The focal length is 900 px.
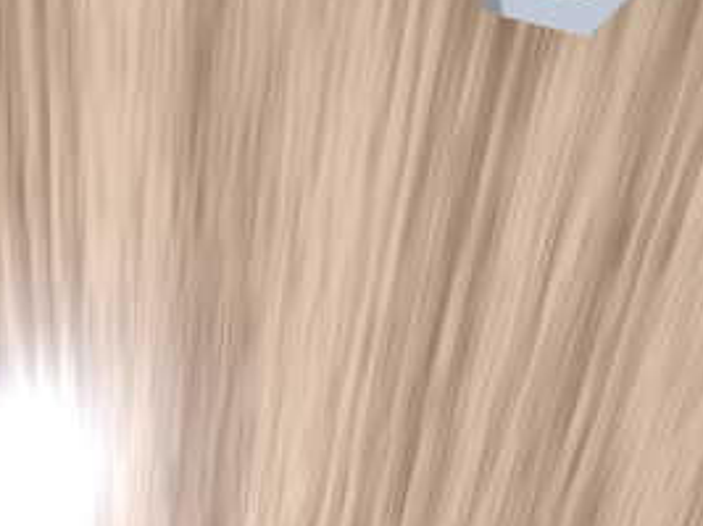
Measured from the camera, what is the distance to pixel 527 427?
25.7 cm

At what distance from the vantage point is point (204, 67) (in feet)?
0.689

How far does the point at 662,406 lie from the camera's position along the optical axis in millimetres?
260

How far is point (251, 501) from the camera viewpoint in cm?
25.3

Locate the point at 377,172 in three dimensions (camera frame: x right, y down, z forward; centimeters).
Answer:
(0.5, -2.1, 22.5)

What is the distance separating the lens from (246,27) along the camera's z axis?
20.9 cm

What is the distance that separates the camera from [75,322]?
0.226 metres

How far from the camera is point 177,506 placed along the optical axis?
0.250 metres

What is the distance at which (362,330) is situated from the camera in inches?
9.40

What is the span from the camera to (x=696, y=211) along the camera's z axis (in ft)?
0.789
